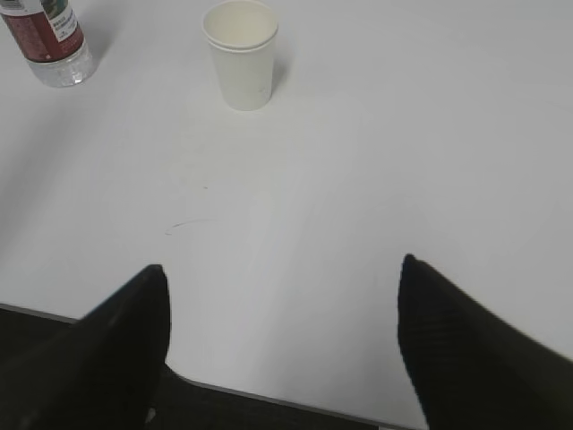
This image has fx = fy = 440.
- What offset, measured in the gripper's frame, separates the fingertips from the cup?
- left 0.037 m; up 0.047 m; forward 0.370 m
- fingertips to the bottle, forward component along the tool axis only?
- about 0.367 m
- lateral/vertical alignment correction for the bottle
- left 0.225 m; up 0.047 m
